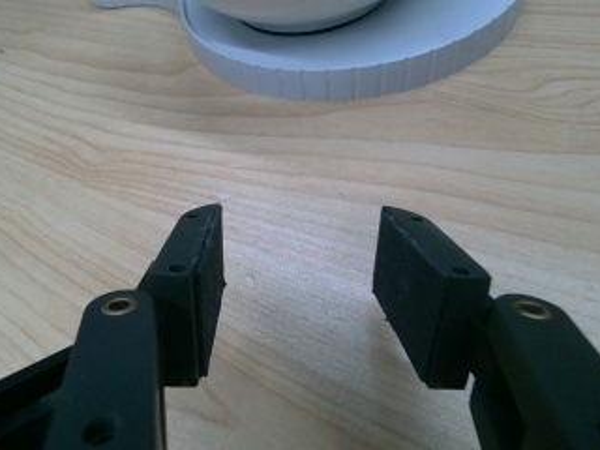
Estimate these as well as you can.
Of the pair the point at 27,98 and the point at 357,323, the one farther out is the point at 27,98.
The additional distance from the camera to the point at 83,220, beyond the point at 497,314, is 8.0 cm.
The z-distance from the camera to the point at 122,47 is 21.6 cm.
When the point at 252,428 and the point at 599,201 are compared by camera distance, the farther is the point at 599,201.
